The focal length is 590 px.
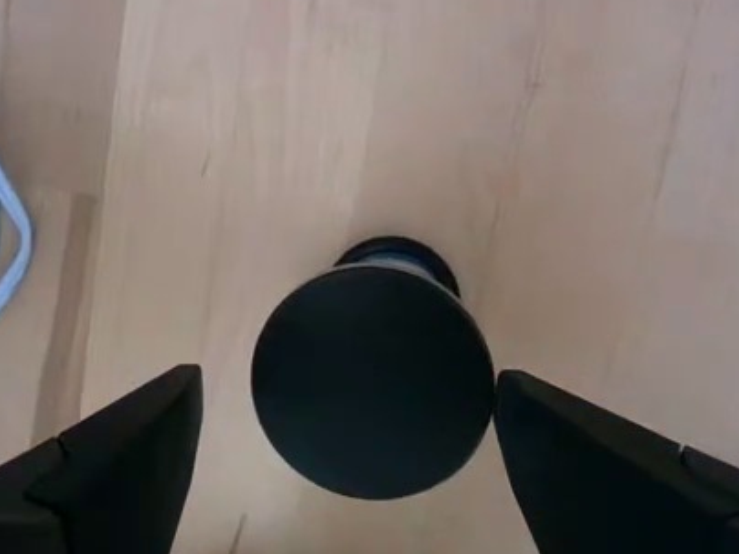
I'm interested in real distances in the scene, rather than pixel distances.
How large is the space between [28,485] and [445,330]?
0.070 m

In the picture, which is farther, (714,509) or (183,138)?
(183,138)

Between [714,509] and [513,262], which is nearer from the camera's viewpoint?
[714,509]

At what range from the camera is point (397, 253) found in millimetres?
202

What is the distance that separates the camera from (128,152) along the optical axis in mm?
211

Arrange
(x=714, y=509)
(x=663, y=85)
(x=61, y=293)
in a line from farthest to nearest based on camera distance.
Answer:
(x=61, y=293)
(x=663, y=85)
(x=714, y=509)

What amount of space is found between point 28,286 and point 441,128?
168mm

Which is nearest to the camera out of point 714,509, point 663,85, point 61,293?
point 714,509

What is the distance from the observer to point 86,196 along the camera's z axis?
0.214m

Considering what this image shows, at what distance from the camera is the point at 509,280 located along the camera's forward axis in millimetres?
207

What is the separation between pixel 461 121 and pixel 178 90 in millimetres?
100

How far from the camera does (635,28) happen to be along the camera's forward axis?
0.641 ft

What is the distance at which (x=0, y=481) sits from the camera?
58 millimetres

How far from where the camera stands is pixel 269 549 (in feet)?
0.738

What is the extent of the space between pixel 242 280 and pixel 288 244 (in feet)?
0.072

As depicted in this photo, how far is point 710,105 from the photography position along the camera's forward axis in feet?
0.645

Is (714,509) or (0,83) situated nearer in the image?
(714,509)

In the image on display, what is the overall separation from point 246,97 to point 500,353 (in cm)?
12.5

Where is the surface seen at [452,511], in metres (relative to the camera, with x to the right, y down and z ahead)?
(0.029, 0.085, 0.218)

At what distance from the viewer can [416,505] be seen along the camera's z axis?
219 millimetres

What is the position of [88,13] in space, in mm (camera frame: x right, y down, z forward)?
(-103, -97, 206)

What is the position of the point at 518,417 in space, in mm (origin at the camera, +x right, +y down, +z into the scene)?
(24, 23, 100)
